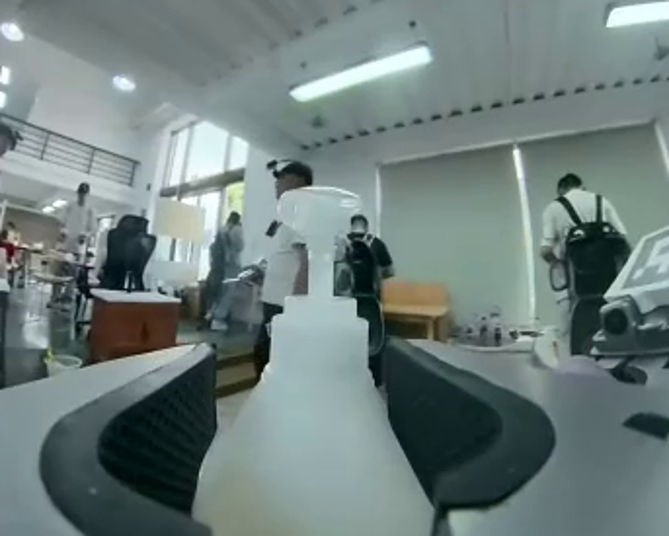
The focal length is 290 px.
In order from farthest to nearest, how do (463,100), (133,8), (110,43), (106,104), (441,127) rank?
(106,104) → (441,127) → (463,100) → (110,43) → (133,8)

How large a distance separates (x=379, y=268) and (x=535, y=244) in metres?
2.019

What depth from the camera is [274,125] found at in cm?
351.9

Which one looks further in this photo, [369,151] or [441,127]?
[369,151]

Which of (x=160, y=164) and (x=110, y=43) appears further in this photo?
(x=160, y=164)

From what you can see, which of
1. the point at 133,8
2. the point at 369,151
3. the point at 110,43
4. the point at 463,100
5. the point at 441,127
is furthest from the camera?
the point at 369,151

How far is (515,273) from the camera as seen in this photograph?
10.589 ft

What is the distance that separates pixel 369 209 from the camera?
12.956 ft

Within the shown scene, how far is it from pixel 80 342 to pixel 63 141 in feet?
17.842

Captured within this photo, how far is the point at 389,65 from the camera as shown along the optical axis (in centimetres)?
185.8

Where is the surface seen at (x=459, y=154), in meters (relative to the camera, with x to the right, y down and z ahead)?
(1.601, -1.358, 3.424)

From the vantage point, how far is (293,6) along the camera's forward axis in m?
1.618

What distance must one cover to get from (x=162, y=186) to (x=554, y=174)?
6620mm

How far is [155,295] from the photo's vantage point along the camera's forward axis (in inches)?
86.30

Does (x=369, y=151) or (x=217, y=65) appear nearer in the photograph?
(x=217, y=65)

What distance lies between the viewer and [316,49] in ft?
6.624

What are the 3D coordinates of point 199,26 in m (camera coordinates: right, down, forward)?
(-1.073, -1.928, 1.716)

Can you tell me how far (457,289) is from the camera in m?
3.561

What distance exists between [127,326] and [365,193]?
3.191 metres

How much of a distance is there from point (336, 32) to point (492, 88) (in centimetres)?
185.4

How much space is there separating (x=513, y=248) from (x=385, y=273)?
1767mm

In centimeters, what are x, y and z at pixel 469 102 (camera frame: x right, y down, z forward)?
(158.9, -180.4, 289.8)

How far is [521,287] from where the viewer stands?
3.202 meters
